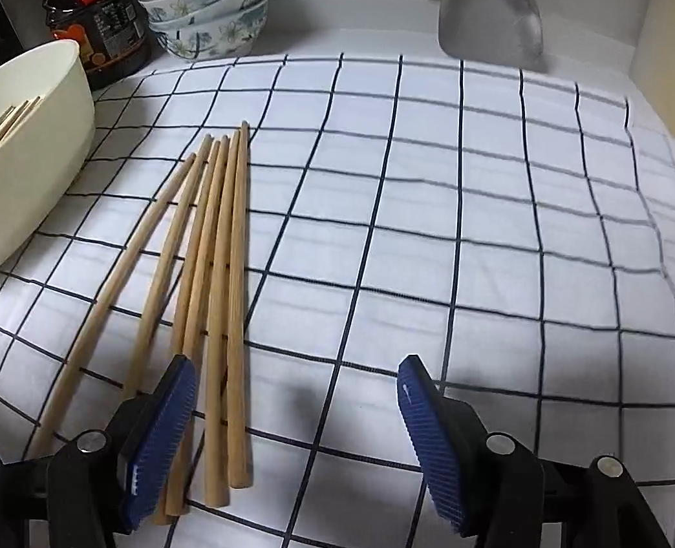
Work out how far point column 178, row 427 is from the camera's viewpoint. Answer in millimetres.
93 millimetres
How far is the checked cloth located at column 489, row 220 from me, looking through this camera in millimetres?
211 millimetres
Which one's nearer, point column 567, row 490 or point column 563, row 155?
point column 567, row 490
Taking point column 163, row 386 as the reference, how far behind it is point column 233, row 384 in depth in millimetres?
71 millimetres
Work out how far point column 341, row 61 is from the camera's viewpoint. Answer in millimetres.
281 millimetres
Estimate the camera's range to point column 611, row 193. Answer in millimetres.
219 millimetres
